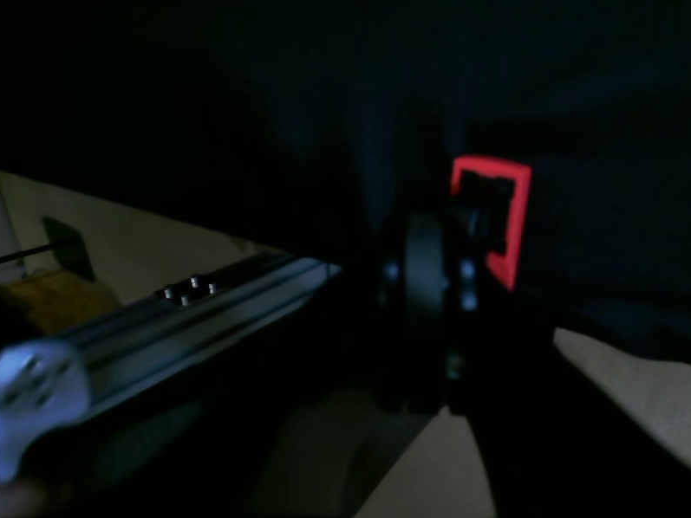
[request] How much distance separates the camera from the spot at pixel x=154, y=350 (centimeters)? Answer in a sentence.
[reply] The z-distance from the camera to the spot at pixel x=154, y=350 is 42.5 cm.
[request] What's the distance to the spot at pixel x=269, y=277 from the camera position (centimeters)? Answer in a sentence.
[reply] The distance between the lens and the spot at pixel x=269, y=277 is 50.0 cm.
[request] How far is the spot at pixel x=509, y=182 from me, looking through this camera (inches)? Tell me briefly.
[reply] The depth of the spot at pixel x=509, y=182 is 6.0 in.
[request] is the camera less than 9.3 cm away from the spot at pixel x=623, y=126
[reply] no
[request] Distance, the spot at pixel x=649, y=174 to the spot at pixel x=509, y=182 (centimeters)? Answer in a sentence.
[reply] Measured point to point, the spot at pixel x=649, y=174 and the spot at pixel x=509, y=182 are 4.3 cm apart.
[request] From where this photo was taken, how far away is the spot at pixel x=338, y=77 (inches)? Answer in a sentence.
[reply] Along the camera's viewing axis, the spot at pixel x=338, y=77 is 7.9 in out.
